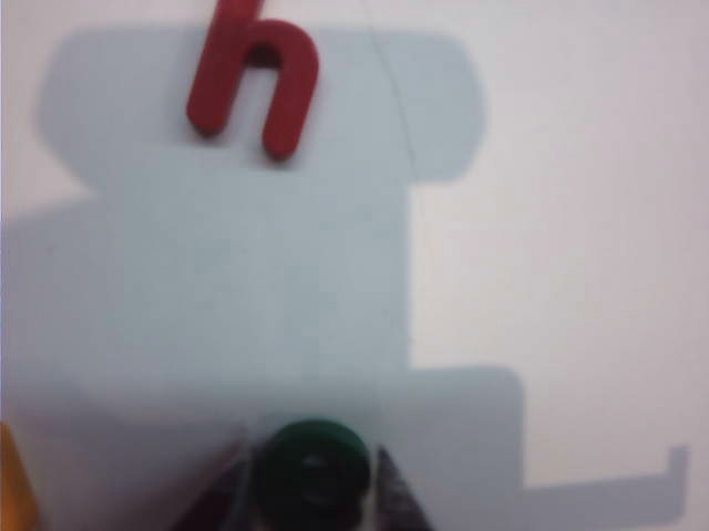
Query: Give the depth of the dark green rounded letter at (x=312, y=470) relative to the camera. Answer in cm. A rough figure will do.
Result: 10 cm.
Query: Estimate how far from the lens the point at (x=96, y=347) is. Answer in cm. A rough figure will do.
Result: Maybe 10 cm.
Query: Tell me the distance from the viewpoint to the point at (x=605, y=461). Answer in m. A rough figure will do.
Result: Roughly 0.11 m from the viewpoint.
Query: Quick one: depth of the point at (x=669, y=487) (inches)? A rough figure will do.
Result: Estimated at 5 in.
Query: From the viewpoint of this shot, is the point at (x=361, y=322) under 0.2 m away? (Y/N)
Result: Y
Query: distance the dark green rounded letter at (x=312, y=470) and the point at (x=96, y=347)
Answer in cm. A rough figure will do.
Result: Estimated: 5 cm.
